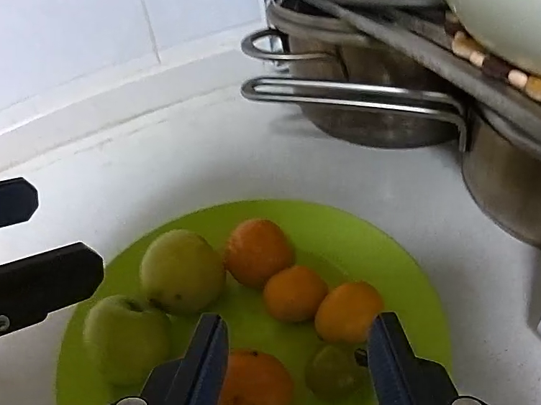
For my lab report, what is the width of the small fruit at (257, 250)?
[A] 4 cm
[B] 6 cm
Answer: A
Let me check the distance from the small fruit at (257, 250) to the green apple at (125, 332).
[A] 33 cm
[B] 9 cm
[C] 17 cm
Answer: B
